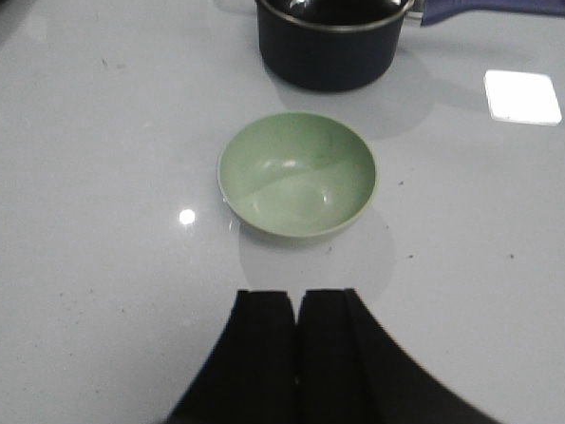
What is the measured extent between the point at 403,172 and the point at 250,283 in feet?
0.62

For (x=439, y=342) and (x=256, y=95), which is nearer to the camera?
(x=439, y=342)

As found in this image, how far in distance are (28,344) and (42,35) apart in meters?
0.38

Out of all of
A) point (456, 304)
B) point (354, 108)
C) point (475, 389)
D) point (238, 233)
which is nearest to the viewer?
point (475, 389)

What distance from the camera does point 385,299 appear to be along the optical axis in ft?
1.27

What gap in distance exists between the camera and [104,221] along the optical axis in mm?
422

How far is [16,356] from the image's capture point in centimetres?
35.8

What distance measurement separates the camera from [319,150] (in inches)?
17.71

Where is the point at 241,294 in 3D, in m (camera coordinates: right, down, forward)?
(-0.010, 0.020, 0.115)

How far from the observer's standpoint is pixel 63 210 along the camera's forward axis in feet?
1.40

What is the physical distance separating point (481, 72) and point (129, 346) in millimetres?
476

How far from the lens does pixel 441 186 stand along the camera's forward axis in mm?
453

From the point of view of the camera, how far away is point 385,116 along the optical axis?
0.50 metres

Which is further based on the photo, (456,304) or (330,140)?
(330,140)

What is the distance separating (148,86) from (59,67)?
107mm

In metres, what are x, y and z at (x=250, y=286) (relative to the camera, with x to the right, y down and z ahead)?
(-0.027, 0.062, 0.392)

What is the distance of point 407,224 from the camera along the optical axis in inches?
16.88

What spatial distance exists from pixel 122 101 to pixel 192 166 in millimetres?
121

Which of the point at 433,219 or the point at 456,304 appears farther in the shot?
the point at 433,219

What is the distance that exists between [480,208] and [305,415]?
16.01 inches

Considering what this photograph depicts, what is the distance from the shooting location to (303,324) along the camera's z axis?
10.3 cm

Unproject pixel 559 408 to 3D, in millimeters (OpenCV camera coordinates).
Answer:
(202, 142, 344)

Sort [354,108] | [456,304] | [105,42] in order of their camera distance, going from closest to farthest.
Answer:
[456,304], [354,108], [105,42]
